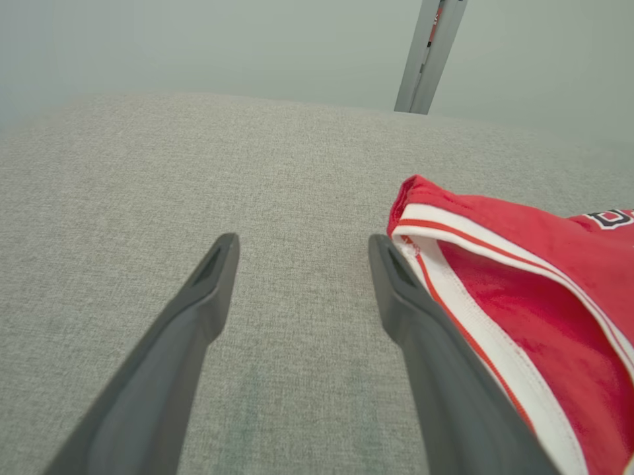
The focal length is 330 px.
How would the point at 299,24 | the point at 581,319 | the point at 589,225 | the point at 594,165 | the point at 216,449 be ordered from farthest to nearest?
1. the point at 299,24
2. the point at 594,165
3. the point at 589,225
4. the point at 581,319
5. the point at 216,449

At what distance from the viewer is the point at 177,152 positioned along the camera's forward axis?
26.7 cm

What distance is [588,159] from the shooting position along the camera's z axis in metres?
0.34

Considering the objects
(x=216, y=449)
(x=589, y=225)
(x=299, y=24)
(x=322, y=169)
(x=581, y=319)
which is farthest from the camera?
(x=299, y=24)

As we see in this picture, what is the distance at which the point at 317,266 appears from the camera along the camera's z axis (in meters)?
0.20

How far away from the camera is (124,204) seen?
0.21 metres

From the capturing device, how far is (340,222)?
8.84 inches

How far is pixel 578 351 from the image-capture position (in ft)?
0.47

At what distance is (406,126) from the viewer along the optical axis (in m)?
0.36

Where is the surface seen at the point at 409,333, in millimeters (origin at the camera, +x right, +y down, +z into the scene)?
(22, 23, 78)

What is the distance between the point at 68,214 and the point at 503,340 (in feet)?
0.88

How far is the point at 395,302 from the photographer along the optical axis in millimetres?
82

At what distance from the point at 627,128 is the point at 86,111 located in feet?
3.37

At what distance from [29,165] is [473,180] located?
374 mm

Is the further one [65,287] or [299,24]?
[299,24]

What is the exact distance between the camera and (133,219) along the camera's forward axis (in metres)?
0.21

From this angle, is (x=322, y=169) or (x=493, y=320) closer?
(x=493, y=320)

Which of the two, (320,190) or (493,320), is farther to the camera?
(320,190)

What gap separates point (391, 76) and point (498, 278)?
58.8 cm

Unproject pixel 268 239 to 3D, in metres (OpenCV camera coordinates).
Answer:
(-0.031, 0.001, 0.206)

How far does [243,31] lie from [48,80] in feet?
1.45

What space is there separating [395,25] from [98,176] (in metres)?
0.58

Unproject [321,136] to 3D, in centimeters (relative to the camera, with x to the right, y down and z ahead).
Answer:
(0.5, -10.1, 31.4)
